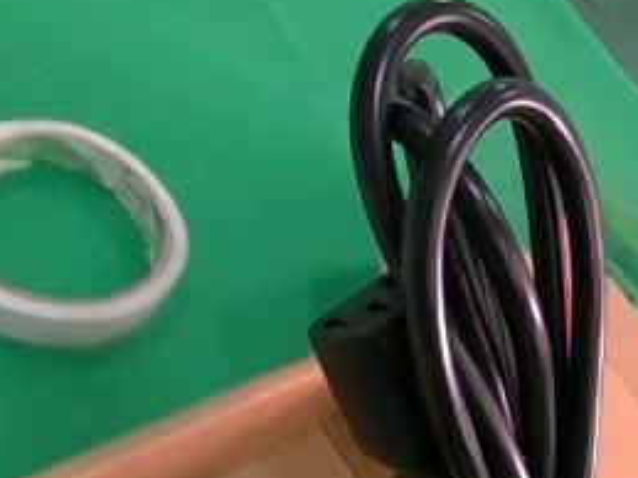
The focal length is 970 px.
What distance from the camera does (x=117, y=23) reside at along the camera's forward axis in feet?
1.516

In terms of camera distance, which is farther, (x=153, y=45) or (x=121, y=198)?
(x=153, y=45)

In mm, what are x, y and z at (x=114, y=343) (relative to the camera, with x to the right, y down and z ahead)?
(-70, 37, 354)

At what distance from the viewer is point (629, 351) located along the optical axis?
48.3 centimetres

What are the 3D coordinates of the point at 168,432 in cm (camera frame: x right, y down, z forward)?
(-4.1, 5.4, 27.7)

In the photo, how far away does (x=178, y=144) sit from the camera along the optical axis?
0.431 meters

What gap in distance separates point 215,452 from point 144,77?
199mm

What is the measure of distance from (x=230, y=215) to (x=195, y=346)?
0.235 ft

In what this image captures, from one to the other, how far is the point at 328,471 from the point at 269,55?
0.762 ft

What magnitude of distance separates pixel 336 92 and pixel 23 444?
0.260 metres

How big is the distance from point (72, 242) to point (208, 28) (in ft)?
0.539

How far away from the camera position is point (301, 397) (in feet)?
1.067

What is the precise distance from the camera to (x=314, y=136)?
0.477 m

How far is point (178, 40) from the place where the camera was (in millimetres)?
475

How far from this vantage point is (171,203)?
386 millimetres

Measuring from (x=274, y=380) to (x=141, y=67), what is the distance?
0.200m

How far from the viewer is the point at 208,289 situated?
388 mm

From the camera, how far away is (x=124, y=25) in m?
0.463

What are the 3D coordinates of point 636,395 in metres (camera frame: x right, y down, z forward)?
(0.157, 0.078, 0.461)
